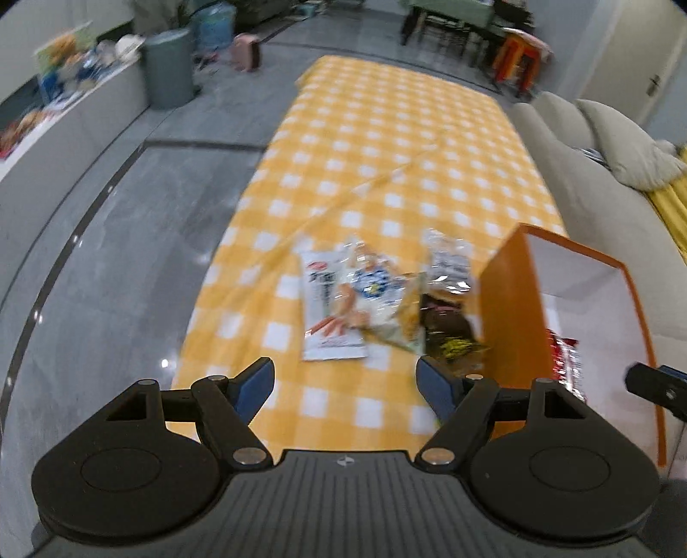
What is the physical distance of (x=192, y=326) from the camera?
1.045ft

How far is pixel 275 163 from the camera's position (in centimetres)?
48.1

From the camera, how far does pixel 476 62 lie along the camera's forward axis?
8.663 feet

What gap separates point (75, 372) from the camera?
1.964 ft

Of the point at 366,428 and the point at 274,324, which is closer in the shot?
the point at 366,428

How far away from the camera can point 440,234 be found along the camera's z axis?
0.449 metres

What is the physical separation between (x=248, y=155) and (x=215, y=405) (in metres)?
1.219

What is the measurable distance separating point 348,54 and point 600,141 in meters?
2.036

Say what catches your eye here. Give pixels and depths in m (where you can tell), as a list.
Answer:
- grey bin (167, 68): 1.100 m
- orange box (500, 300): 0.340 m
- dark packet (447, 330): 0.338 m
- yellow checked tablecloth (386, 142): 0.564 m
- white packet (328, 318): 0.339 m
- water bottle (212, 25)

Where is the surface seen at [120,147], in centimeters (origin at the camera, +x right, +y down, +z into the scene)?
(-100.7, -62.1, 108.0)

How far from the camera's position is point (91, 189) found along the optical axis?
92.8 cm

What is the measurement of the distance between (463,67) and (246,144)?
263.4 centimetres

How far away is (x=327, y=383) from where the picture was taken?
312mm

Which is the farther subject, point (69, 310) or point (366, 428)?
point (69, 310)

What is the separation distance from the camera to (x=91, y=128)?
91.5 centimetres

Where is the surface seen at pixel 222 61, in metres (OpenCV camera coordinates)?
(-0.849, -1.557, 1.695)

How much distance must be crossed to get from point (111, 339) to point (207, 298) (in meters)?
0.579

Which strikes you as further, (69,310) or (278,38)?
(278,38)
